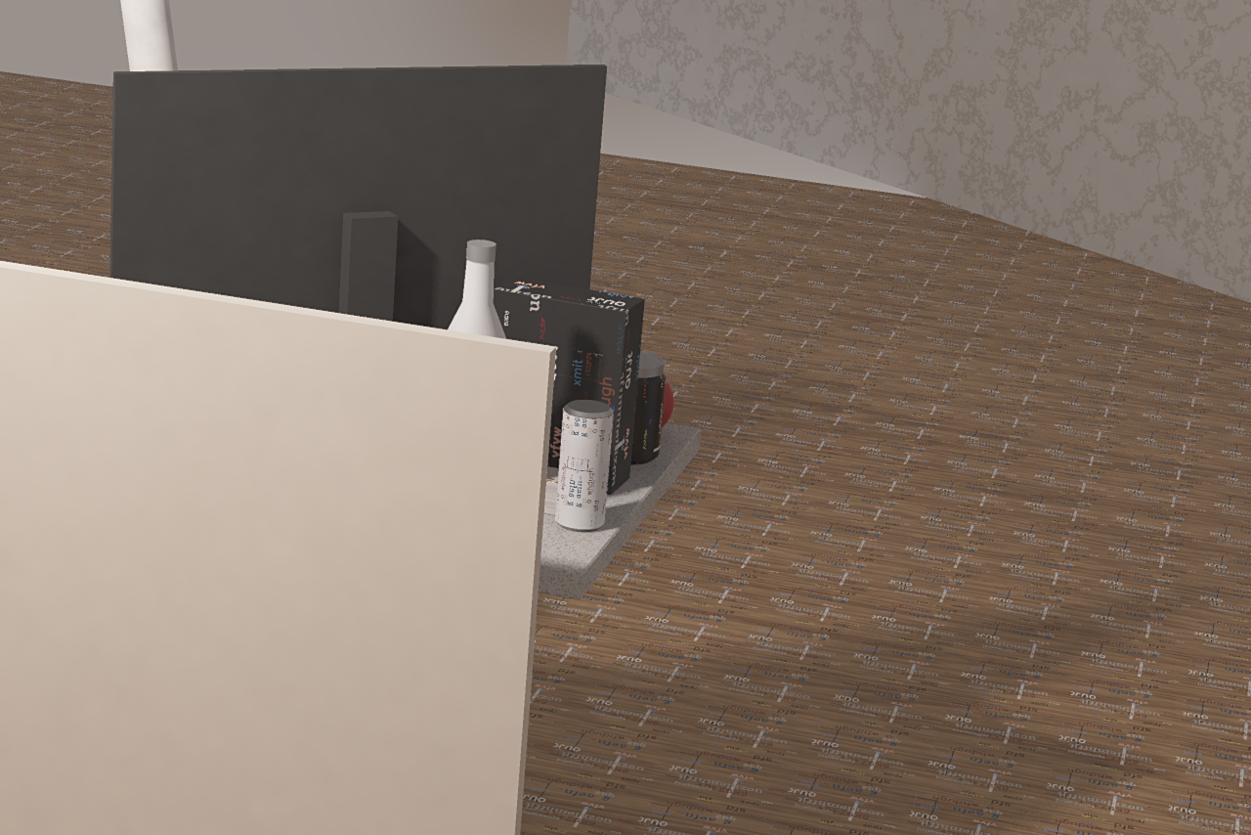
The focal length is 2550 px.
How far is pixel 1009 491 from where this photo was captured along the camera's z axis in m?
4.938

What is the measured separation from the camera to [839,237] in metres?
6.787

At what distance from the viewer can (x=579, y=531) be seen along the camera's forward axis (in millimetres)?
2726

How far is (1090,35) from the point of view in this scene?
22.202ft

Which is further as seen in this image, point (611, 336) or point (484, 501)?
point (611, 336)

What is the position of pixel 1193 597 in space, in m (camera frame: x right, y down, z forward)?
(0.996, 0.316, 4.475)

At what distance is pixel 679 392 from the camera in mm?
5372

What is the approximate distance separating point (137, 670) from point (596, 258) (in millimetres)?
3924

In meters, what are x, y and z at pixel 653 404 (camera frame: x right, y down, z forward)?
(0.032, -0.015, 2.927)

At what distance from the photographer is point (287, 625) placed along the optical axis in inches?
97.00

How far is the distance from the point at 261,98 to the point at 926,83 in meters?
4.738

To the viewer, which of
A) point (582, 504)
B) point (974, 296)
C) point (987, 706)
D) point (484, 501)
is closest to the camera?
point (484, 501)

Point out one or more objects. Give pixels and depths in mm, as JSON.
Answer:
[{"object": "can", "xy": [583, 465], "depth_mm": 2699}]

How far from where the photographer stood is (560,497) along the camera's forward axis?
2.724 m

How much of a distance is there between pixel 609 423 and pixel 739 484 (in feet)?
7.115

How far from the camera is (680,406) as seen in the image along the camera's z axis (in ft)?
17.333

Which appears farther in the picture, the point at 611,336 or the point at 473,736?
the point at 611,336

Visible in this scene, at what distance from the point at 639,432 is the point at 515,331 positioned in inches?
8.08
